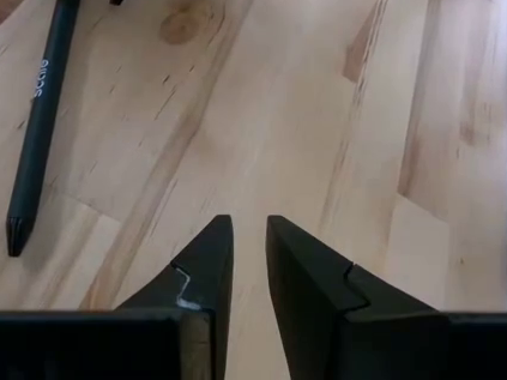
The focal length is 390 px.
in-hand camera vertical offset from the gripper axis to the dark pen at pixel (32, 162): up: 0.6cm
sideways offset of the dark pen at pixel (32, 162) from fingertips: left: 8.4cm
the dark pen at pixel (32, 162) forward distance from tips along the gripper's axis: 4.6cm
